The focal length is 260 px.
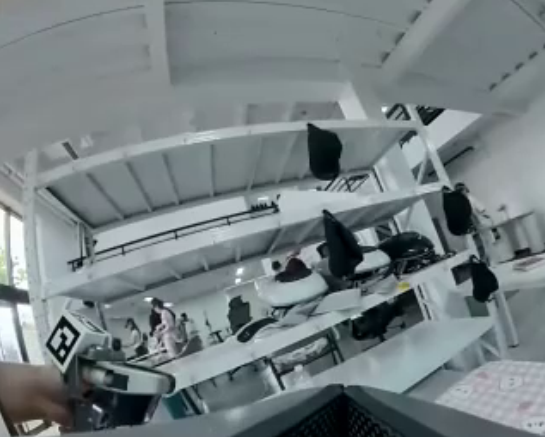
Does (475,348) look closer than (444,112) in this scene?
Yes

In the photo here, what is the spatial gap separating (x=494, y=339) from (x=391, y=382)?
2.802ft

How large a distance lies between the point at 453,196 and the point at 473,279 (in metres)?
0.470

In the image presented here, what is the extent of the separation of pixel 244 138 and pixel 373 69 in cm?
194.8

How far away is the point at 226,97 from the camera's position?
201.3 centimetres

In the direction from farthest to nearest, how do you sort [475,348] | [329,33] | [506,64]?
[506,64] > [329,33] > [475,348]

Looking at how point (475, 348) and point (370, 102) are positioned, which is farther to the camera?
point (370, 102)

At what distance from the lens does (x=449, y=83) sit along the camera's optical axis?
2.639 metres

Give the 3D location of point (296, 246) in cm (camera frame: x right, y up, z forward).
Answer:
(14.8, -17.7, 164.9)

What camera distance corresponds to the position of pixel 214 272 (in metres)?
1.538

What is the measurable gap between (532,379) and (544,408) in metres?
0.144

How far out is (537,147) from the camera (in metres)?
2.837

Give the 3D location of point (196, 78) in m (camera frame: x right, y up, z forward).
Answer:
(-0.580, 1.011, 1.876)

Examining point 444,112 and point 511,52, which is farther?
point 444,112

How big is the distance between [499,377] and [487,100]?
394.4 cm

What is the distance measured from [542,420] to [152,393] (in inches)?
30.20

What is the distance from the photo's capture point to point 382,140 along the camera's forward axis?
1.511m

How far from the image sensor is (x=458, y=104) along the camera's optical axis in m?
2.552

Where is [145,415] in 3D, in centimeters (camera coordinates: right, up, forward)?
(-20.5, -27.2, 31.8)

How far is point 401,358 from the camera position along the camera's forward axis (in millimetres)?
1110

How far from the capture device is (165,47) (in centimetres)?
149.2

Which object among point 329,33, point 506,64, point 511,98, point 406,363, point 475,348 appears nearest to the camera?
point 406,363

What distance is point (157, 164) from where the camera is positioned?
1.174 meters
